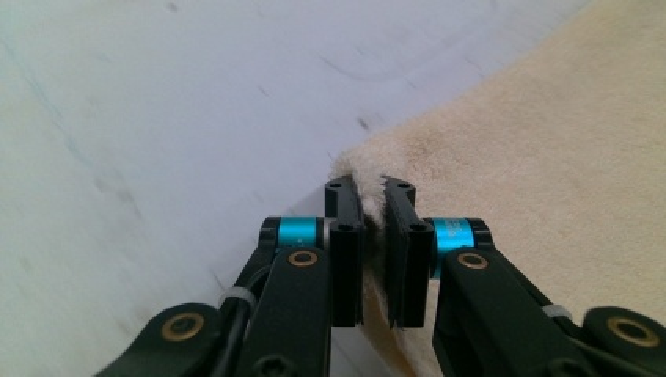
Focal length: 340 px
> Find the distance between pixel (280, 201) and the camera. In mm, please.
about 147 mm
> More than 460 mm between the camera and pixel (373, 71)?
nope
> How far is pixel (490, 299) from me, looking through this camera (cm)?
about 5.9 cm
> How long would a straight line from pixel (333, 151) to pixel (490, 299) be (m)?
about 0.113 m
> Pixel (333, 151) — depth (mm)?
about 162 mm
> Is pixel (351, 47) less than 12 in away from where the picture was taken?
yep
